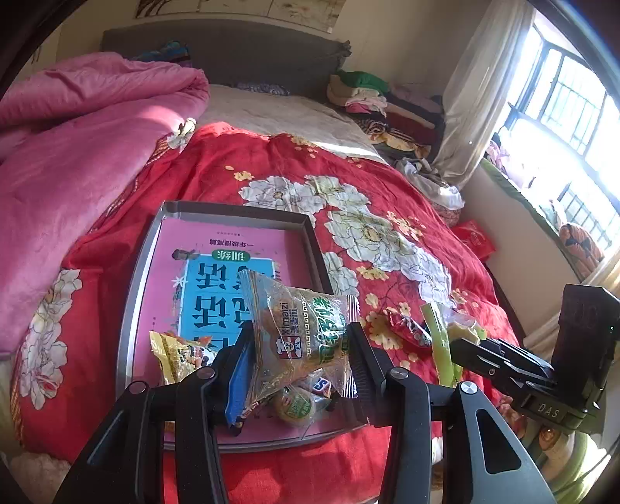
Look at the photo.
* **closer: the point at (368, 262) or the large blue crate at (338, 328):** Can't see any large blue crate.
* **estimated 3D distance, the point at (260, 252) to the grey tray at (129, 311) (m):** 0.19
